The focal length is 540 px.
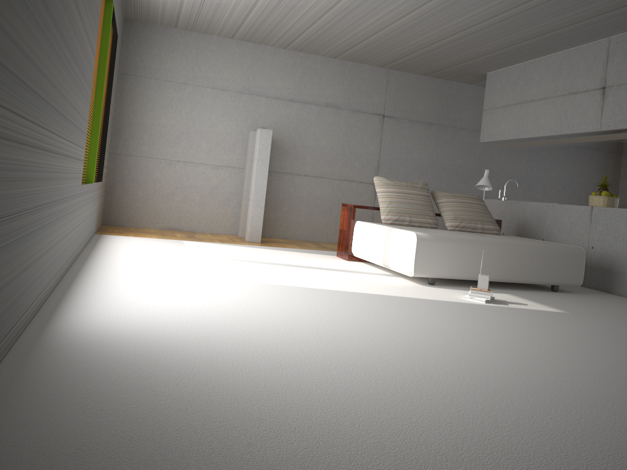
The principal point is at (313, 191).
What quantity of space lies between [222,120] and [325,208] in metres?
2.27

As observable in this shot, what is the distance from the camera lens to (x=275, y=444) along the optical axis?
5.54 ft

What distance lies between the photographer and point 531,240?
639 cm

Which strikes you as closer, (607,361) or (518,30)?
(607,361)

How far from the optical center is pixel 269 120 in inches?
352

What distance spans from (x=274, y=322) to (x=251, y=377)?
100 cm

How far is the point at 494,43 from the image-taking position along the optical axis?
752cm

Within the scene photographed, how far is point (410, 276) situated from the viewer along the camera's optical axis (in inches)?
235

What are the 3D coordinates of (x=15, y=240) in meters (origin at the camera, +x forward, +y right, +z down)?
(2.15, -1.18, 0.20)

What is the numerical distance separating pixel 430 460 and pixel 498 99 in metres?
7.91

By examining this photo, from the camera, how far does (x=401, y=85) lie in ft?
31.7

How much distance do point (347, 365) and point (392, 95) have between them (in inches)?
298

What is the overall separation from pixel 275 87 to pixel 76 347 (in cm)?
698

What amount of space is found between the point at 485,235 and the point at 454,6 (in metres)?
2.78

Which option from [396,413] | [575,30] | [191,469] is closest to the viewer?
[191,469]

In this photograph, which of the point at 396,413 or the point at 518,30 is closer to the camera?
the point at 396,413

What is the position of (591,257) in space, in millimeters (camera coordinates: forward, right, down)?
(6699, 3437, 820)

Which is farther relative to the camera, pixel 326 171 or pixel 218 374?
pixel 326 171

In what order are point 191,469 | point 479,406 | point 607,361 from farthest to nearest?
point 607,361 → point 479,406 → point 191,469

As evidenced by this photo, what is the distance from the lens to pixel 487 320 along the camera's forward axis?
3.98 meters

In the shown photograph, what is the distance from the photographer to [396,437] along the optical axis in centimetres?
183

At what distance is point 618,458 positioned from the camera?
6.09ft

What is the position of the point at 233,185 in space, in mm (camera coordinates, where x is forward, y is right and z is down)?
(8779, -1296, -97)
